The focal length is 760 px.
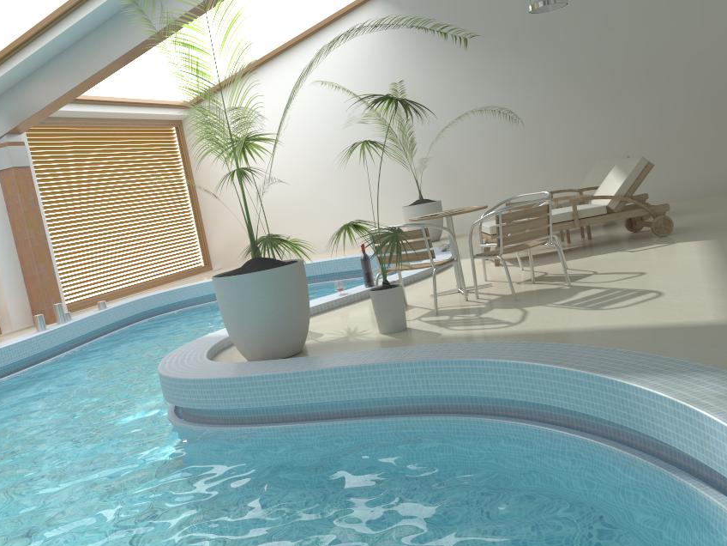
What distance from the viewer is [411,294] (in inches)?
285

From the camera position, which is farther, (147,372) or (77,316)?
(77,316)

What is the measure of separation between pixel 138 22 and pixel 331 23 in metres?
5.02

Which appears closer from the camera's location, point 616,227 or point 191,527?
point 191,527

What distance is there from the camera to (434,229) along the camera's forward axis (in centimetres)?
1236

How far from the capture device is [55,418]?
19.4 ft

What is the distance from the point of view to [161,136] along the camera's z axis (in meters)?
14.8

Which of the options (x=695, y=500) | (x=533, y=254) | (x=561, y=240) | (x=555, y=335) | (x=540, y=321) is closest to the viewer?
(x=695, y=500)

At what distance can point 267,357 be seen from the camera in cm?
525

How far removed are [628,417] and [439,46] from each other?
10713 mm

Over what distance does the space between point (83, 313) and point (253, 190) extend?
5125 millimetres

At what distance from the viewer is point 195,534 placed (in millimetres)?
3244

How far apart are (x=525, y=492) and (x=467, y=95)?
10628mm

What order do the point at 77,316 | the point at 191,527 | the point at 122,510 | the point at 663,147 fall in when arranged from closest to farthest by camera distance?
the point at 191,527, the point at 122,510, the point at 77,316, the point at 663,147

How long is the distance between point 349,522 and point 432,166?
422 inches

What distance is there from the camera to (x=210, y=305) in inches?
456

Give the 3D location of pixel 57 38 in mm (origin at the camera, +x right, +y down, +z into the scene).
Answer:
(-3731, -2853, 9303)

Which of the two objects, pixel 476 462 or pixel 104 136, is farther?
pixel 104 136

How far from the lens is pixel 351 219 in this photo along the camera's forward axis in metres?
14.0

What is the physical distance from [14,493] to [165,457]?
0.84 m

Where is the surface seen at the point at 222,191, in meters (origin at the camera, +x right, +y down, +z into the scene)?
(-2.77, -1.60, 14.93)

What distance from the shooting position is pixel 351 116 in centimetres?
1371

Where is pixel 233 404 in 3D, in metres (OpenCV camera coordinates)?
(-0.80, 0.82, 4.69)
